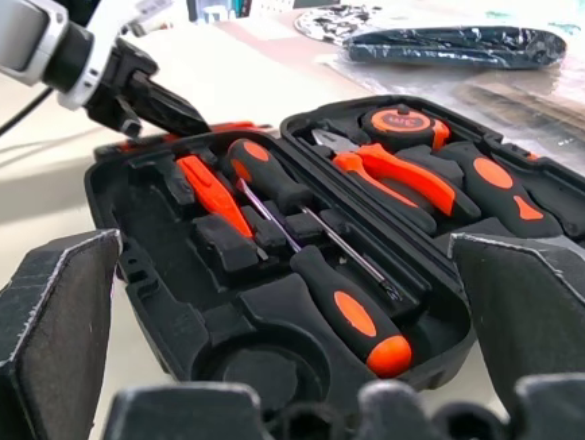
camera depth of the spot at <227, 332> - 24.7 cm
the spot at <192, 222> or the spot at <503, 64> farther away - the spot at <503, 64>
the spot at <291, 51> depth from viewpoint - 67.4 cm
measured depth of the spot at <252, 50> - 67.5 cm
distance from camera to the spot at <194, 119> - 41.2 cm
the spot at <92, 294> depth estimate - 8.1 cm
